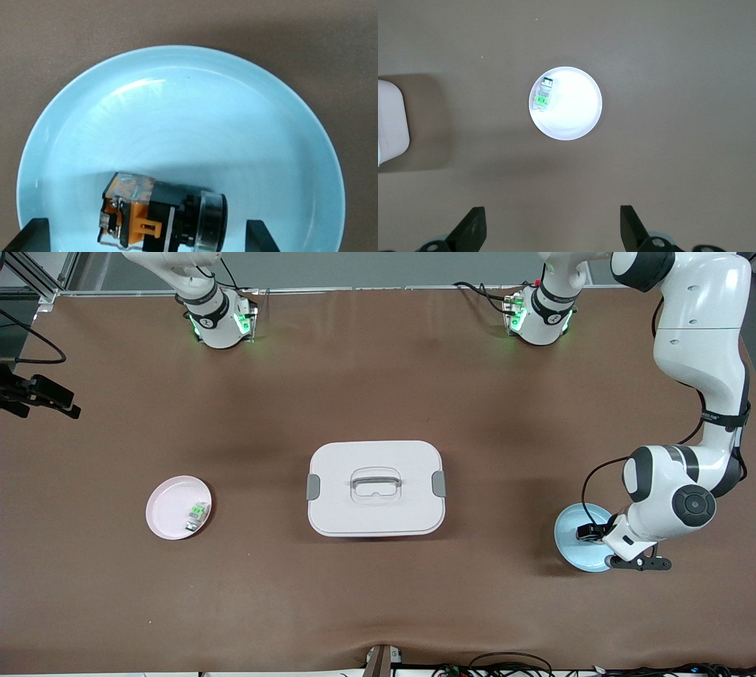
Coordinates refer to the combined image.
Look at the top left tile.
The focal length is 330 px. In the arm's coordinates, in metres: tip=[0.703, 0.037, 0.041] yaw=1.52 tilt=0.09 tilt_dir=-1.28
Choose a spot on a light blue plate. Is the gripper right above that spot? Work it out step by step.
Light blue plate: pixel (295, 134)
Spot straight below the gripper: (149, 230)
Offset right in the image ~ 0.079 m
Offset up in the image ~ 0.046 m
Image right, in the arm's axes = (cos(yaw), sin(yaw)) = (cos(1.52), sin(1.52)) = (0.051, 0.999)
Image up, in the arm's axes = (-sin(yaw), cos(yaw)) = (-0.999, 0.051)
Move = offset right * image right + offset up * image up = 0.079 * (0.051, 0.999) + 0.046 * (-0.999, 0.051) = (-0.042, 0.081) m
Goal = tip + move = (0.703, 0.037) + (-0.042, 0.081) = (0.661, 0.118) m
Length of the move = sqrt((-0.042)**2 + 0.081**2) = 0.091 m
Lined up (within 0.02 m)? 0.091 >= 0.02, so no
